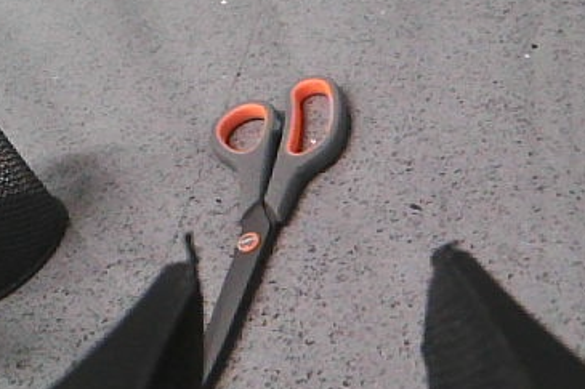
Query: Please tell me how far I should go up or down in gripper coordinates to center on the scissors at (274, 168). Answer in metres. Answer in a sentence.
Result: For the arm to point straight at the scissors at (274, 168), its up/down shift in the end effector's frame is 0.099 m down.
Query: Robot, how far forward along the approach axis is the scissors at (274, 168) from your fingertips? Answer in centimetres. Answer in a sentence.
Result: The along-axis distance from the fingertips to the scissors at (274, 168) works out to 25.6 cm.
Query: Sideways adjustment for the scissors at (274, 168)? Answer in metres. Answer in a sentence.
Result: The side-to-side move that centers the gripper on the scissors at (274, 168) is 0.019 m to the left.
